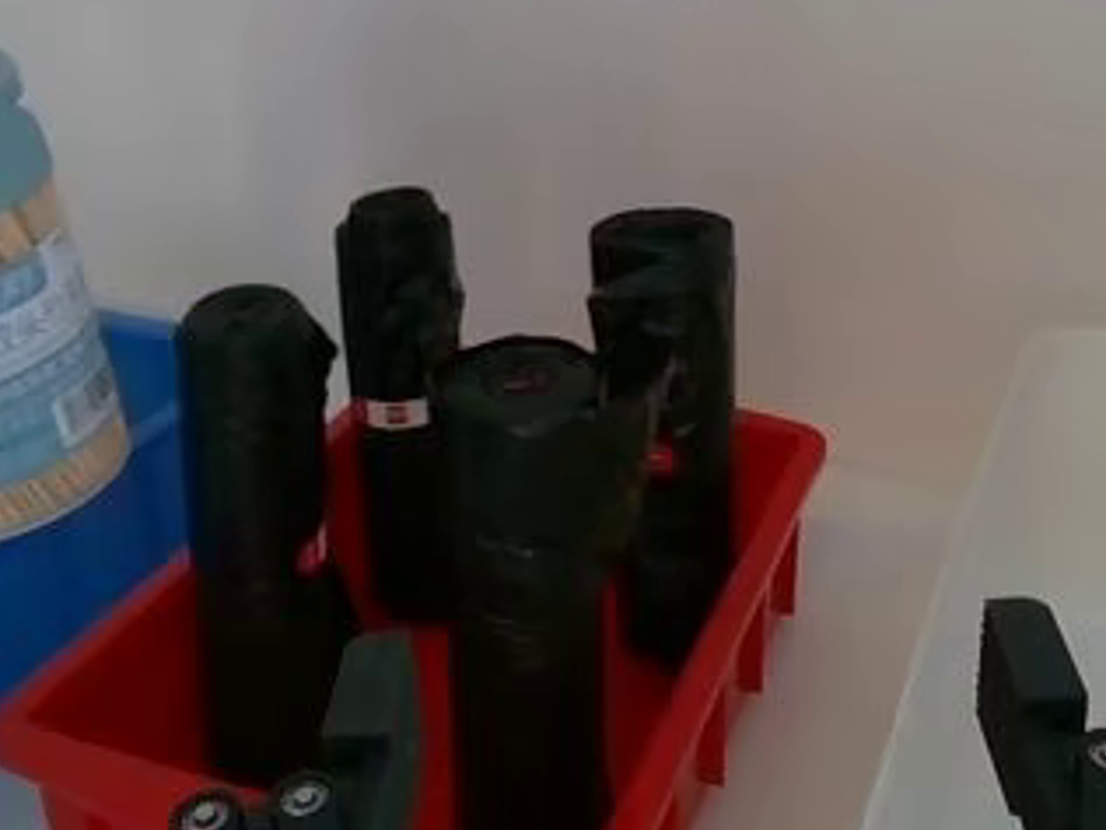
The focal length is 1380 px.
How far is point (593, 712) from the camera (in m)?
0.382
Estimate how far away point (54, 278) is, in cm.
23.9
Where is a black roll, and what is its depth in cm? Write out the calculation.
Location: (257, 358)
Opposite edges: (189, 540), (322, 531)
Apparent size = √((322 − 189)² + (540 − 531)²) = 133 px
True size ≈ 3.7 cm
Distance = focal length × true size / apparent size = 1380 × 3.7 / 133 = 38.4 cm
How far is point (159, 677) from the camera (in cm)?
40.9
